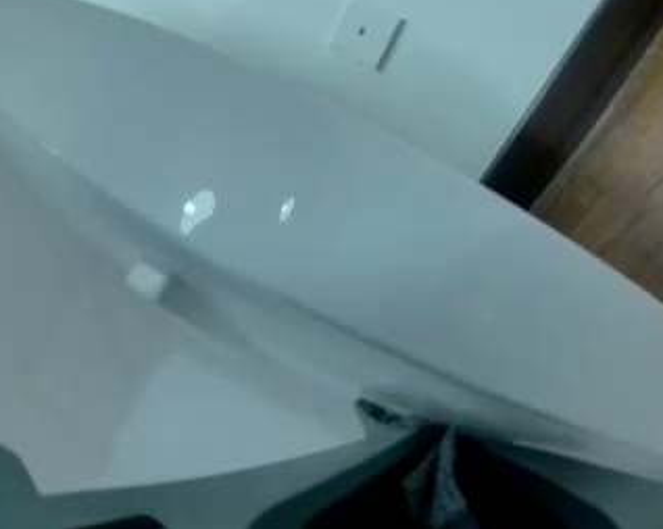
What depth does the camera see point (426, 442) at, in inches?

About 3.5 in from the camera.

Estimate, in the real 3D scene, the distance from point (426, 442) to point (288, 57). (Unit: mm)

My estimate is 574 mm.

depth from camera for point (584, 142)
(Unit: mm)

It's roughly 332 mm from the lens.

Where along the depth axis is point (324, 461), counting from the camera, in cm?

Around 8.3 cm.

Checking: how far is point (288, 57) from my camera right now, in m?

That's 0.491 m.

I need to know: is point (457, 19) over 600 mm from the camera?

nope

